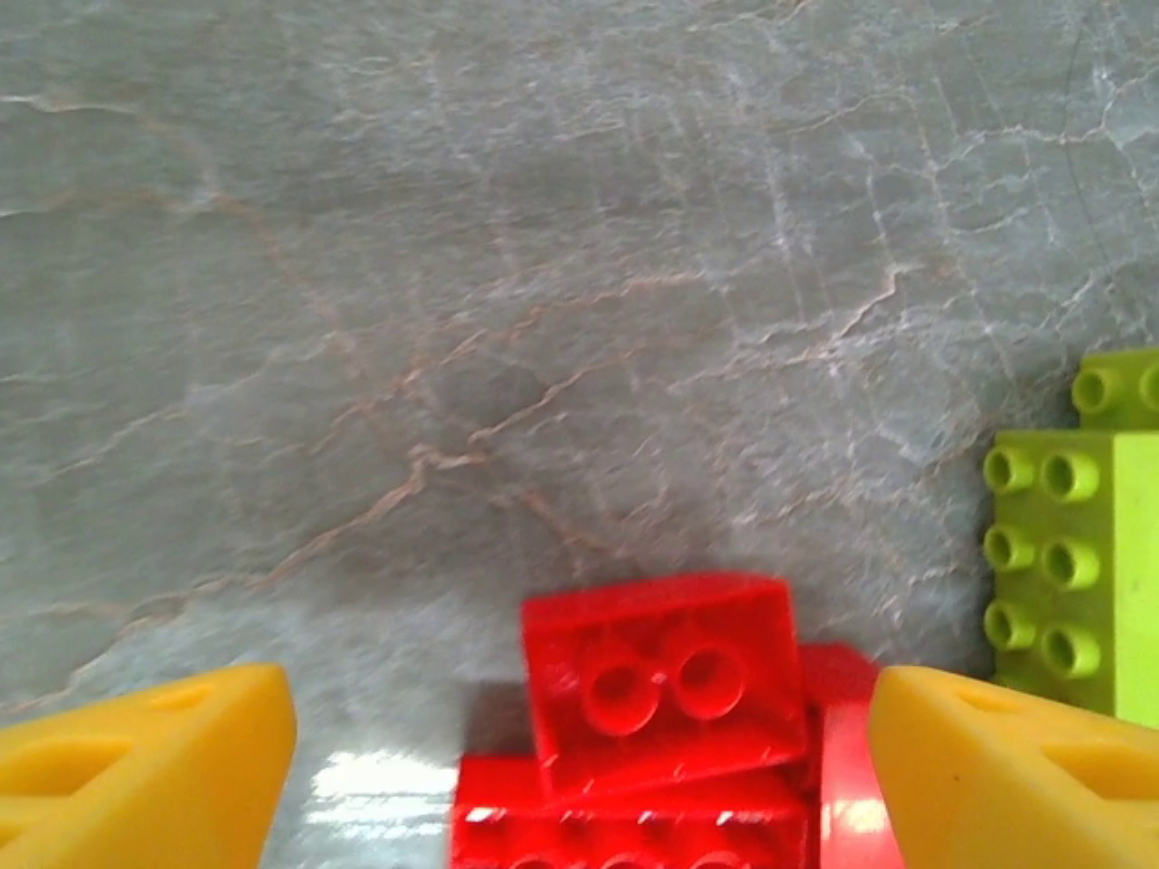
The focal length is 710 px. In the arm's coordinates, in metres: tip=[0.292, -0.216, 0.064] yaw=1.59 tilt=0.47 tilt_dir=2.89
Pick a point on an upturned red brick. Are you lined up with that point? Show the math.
Upturned red brick: pixel (665, 679)
Where the gripper would land: (558, 637)
Gap right in the image ≈ 0.019 m
Gap up in the image ≈ -0.008 m
Image right, in the arm's axes = (cos(yaw), sin(yaw)) = (cos(1.59), sin(1.59)) = (-0.019, 1.000)
Image up, in the arm's axes = (-sin(yaw), cos(yaw)) = (-1.000, -0.019)
Move = gap right * image right + gap up * image up = 0.019 * (-0.019, 1.000) + (-0.008) * (-1.000, -0.019) = (0.008, 0.019) m
Target = tip + move = (0.292, -0.216) + (0.008, 0.019) = (0.300, -0.197) m
Length of the move = sqrt(0.008^2 + 0.019^2) = 0.021 m
Lined up (within 0.02 m)? 0.021 >= 0.02, so no
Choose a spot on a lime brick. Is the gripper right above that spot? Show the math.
Lime brick: pixel (1078, 571)
Where the gripper would land: (558, 637)
Gap right in the image ≈ 0.092 m
Gap up in the image ≈ 0.010 m
Image right, in the arm's axes = (cos(yaw), sin(yaw)) = (cos(1.59), sin(1.59)) = (-0.019, 1.000)
Image up, in the arm's axes = (-sin(yaw), cos(yaw)) = (-1.000, -0.019)
Move = gap right * image right + gap up * image up = 0.092 * (-0.019, 1.000) + 0.010 * (-1.000, -0.019) = (-0.012, 0.092) m
Target = tip + move = (0.292, -0.216) + (-0.012, 0.092) = (0.280, -0.124) m
Length of the move = sqrt((-0.012)^2 + 0.092^2) = 0.093 m
Lined up (within 0.02 m)? 0.093 >= 0.02, so no
